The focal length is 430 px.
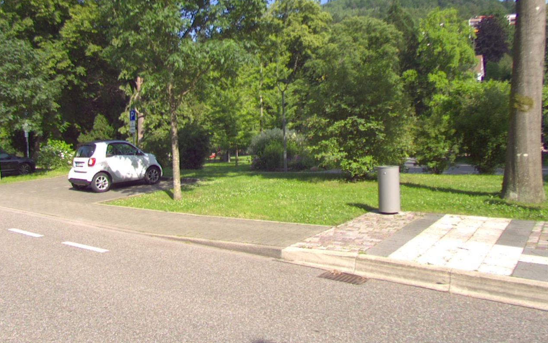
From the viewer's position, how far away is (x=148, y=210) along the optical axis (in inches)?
370

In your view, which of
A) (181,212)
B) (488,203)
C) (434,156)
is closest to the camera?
(488,203)

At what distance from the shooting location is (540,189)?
8.33m

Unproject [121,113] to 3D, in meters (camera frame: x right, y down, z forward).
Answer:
(-12.75, -4.69, 34.76)

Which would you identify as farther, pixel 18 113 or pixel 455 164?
pixel 18 113

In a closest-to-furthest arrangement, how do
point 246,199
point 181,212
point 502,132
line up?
point 181,212 → point 246,199 → point 502,132

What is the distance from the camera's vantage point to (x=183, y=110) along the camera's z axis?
30.5 meters

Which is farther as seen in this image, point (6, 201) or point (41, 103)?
point (41, 103)

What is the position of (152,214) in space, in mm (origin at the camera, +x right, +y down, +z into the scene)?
(-2564, 883, 8950)

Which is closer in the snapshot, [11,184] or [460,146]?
[460,146]

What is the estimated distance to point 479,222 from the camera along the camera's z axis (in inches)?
267

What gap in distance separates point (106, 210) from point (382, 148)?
24.7 feet

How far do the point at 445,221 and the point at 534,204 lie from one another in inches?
89.5

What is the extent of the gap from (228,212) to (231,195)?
231 centimetres

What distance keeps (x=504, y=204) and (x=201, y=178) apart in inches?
364

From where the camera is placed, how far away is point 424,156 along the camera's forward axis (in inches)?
556

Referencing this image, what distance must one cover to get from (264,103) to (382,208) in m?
25.2

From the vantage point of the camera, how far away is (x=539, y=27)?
809cm

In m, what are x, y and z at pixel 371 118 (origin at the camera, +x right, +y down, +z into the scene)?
(2.57, -1.40, 12.05)

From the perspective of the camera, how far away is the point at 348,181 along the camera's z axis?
12306mm

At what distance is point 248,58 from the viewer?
9.26 m

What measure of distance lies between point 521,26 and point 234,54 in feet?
16.9

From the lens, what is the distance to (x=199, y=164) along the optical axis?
63.3 feet
